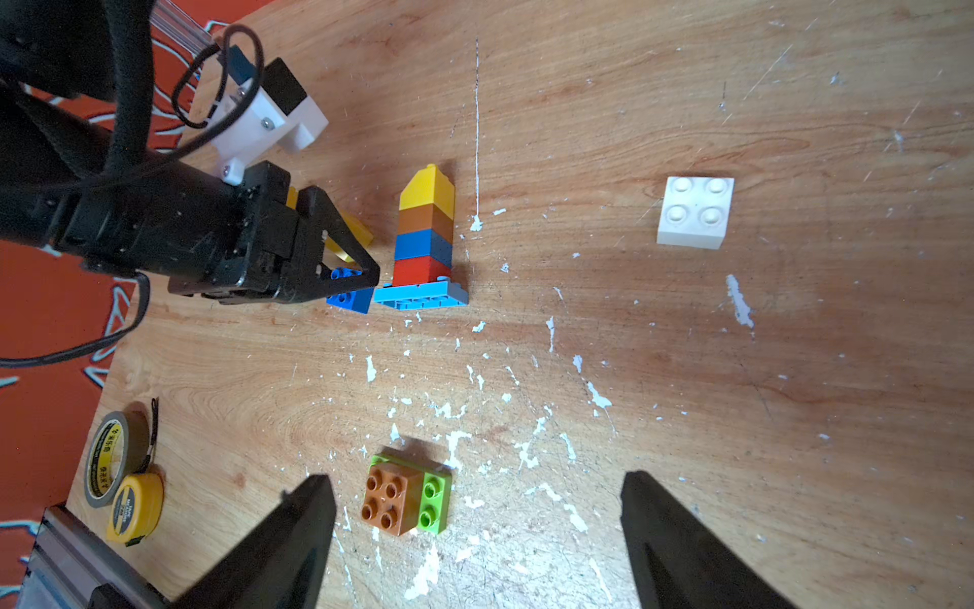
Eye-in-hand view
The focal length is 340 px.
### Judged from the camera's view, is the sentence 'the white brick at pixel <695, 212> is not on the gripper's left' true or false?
True

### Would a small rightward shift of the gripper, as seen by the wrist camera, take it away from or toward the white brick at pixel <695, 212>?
Toward

